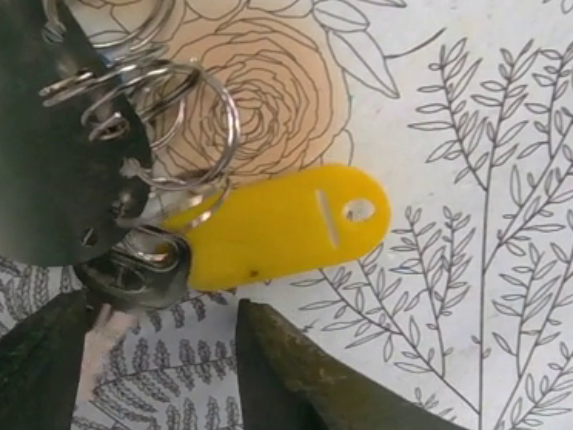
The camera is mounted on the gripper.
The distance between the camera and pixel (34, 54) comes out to 115 mm.
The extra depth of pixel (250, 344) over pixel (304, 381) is 39 mm.
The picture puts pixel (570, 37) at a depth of 140 mm.
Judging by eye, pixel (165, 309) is 149 mm from the camera.
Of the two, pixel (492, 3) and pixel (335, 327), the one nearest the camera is pixel (492, 3).
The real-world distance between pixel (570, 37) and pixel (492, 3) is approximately 18 mm.
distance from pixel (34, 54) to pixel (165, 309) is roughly 63 mm
